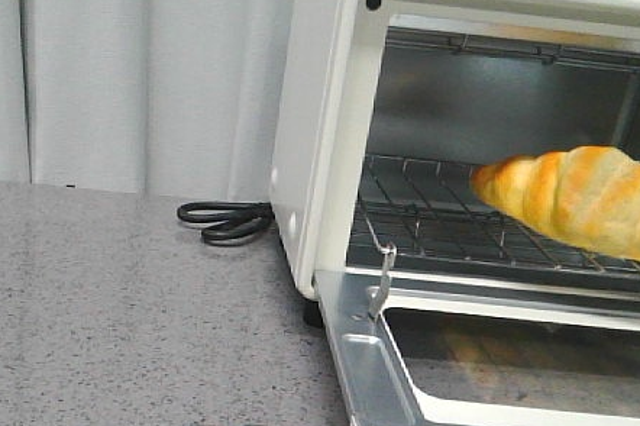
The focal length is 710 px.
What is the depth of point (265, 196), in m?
0.678
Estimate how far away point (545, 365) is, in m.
0.423
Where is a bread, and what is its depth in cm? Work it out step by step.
Position in the image: (594, 199)
Opposite edges: (575, 245), (600, 147)
Apparent span = sqrt((600 - 575)^2 + (245 - 147)^2) = 101 px
Physical span ≈ 5.5 cm
Depth = focal length * physical span / apparent span = 710 * 5.5 / 101 = 38.7 cm
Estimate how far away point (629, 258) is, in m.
0.378
